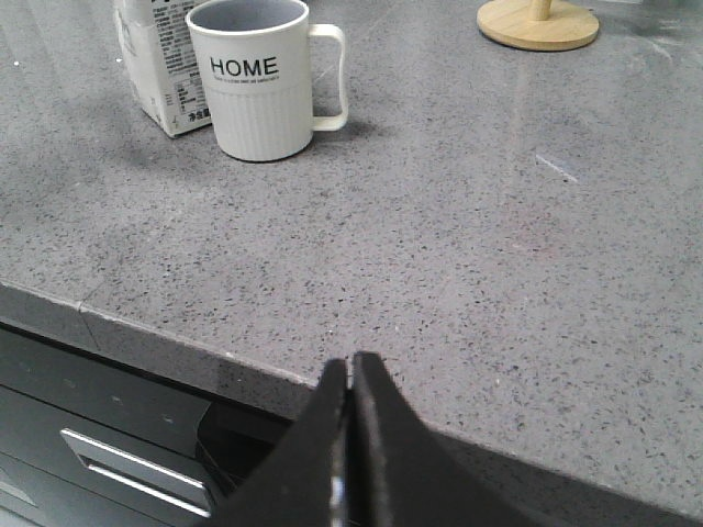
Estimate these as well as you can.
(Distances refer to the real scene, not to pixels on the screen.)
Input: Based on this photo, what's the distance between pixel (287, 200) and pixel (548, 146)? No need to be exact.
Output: 0.20 metres
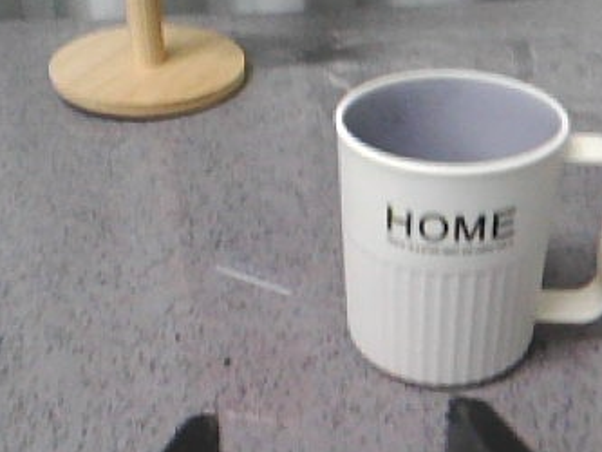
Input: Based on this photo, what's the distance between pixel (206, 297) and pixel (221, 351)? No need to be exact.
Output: 0.04 metres
